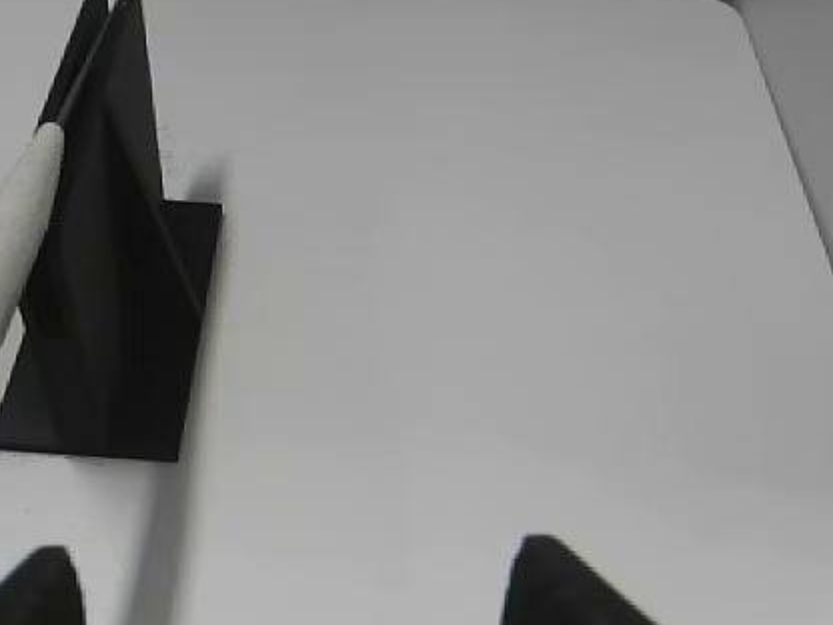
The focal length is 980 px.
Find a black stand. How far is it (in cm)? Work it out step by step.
Position in the image: (115, 295)
Edge pixels: (85, 456), (148, 68)
Apparent span = √((148 − 85)² + (456 − 68)²) = 393 px
Actual span ≈ 17.2 cm
Depth = focal length × actual span ÷ apparent span = 980 × 17.2 ÷ 393 = 42.9 cm
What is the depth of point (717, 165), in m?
0.542
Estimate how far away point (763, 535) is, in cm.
40.2
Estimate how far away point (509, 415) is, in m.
0.435
